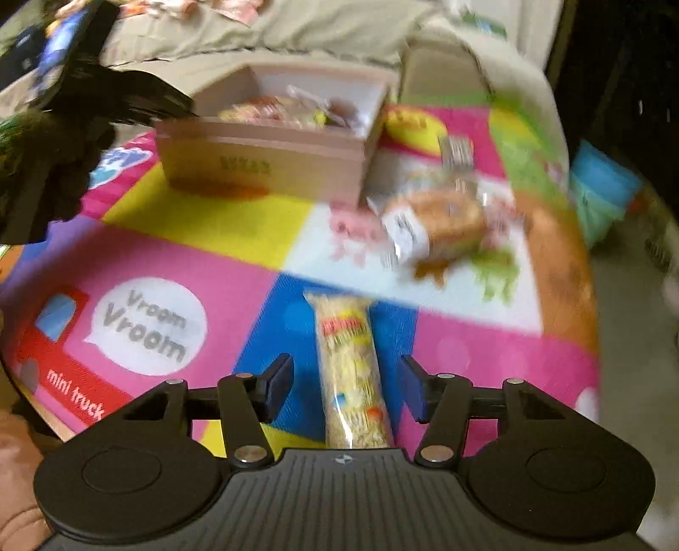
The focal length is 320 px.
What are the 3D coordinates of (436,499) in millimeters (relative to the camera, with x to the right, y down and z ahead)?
(15, 36, 44)

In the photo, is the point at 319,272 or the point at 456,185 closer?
the point at 319,272

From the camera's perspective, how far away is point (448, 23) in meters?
0.494

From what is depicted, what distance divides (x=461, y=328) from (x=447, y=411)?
13.4 centimetres

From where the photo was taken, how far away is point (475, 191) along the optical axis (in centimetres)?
28.7

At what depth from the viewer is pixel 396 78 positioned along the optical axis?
77.0 centimetres

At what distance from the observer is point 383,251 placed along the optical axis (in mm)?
232

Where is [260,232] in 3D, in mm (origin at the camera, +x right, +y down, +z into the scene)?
(-64, -41, 234)

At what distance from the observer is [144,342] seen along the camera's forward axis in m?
0.167

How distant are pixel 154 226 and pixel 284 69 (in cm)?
27.1

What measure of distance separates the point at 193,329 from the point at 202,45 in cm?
137.1

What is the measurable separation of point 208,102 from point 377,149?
7.91 inches

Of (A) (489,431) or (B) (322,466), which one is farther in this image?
(A) (489,431)

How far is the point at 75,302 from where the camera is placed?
0.570 feet

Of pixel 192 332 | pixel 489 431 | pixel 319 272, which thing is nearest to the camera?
pixel 489 431

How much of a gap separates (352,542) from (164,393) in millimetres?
68

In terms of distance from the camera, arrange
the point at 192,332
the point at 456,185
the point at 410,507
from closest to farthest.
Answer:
the point at 410,507 < the point at 192,332 < the point at 456,185

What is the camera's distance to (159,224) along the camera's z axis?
0.755ft

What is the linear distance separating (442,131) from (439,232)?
0.257m

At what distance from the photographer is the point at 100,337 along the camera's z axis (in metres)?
0.163

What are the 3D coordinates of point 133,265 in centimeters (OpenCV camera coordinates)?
(-16.0, -1.7, 20.2)

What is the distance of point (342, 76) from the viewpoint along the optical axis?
0.337 m
